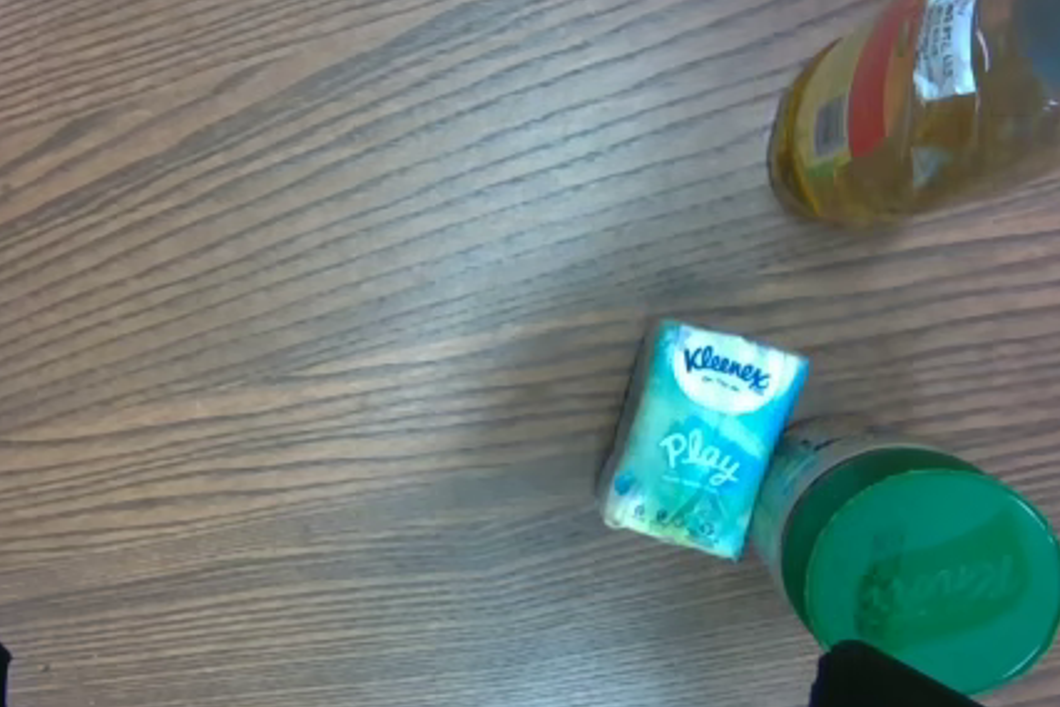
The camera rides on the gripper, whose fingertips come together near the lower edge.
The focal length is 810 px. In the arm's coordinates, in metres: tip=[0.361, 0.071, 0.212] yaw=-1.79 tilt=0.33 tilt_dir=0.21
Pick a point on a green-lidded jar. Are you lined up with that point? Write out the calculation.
Green-lidded jar: pixel (914, 556)
Going straight down, the gripper lands at: (510, 401)
Gap right in the picture ≈ 0.112 m
Gap up in the picture ≈ -0.026 m
Picture right, in the arm's axes = (cos(yaw), sin(yaw)) = (cos(-1.79), sin(-1.79)) = (-0.217, -0.976)
Picture up, in the arm's axes = (-sin(yaw), cos(yaw)) = (0.976, -0.217)
Move = gap right × picture right + gap up × picture up = 0.112 × (-0.217, -0.976) + (-0.026) × (0.976, -0.217) = (-0.050, -0.104) m
Goal = tip + move = (0.361, 0.071) + (-0.050, -0.104) = (0.311, -0.033) m
Length of the move = √((-0.050)² + (-0.104)²) = 0.115 m
Lined up (within 0.02 m)? 0.115 ≥ 0.02, so no
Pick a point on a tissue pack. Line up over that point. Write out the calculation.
Tissue pack: pixel (715, 387)
Going straight down, the gripper lands at: (510, 401)
Gap right in the picture ≈ 0.069 m
Gap up in the picture ≈ 0.012 m
Picture right, in the arm's axes = (cos(yaw), sin(yaw)) = (cos(-1.79), sin(-1.79)) = (-0.217, -0.976)
Picture up, in the arm's axes = (-sin(yaw), cos(yaw)) = (0.976, -0.217)
Move = gap right × picture right + gap up × picture up = 0.069 × (-0.217, -0.976) + 0.012 × (0.976, -0.217) = (-0.003, -0.070) m
Goal = tip + move = (0.361, 0.071) + (-0.003, -0.070) = (0.358, 0.001) m
Length of the move = √((-0.003)² + (-0.070)²) = 0.070 m
Lined up before the move (within 0.02 m)? 0.070 ≥ 0.02, so no
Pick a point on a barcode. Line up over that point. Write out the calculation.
Barcode: pixel (829, 115)
Going straight down, the gripper lands at: (510, 401)
Gap right in the picture ≈ 0.091 m
Gap up in the picture ≈ 0.093 m
Picture right, in the arm's axes = (cos(yaw), sin(yaw)) = (cos(-1.79), sin(-1.79)) = (-0.217, -0.976)
Picture up, in the arm's axes = (-sin(yaw), cos(yaw)) = (0.976, -0.217)
Move = gap right × picture right + gap up × picture up = 0.091 × (-0.217, -0.976) + 0.093 × (0.976, -0.217) = (0.071, -0.109) m
Goal = tip + move = (0.361, 0.071) + (0.071, -0.109) = (0.432, -0.038) m
Length of the move = √(0.071² + (-0.109)²) = 0.130 m
Lined up before the move (within 0.02 m)? 0.130 ≥ 0.02, so no
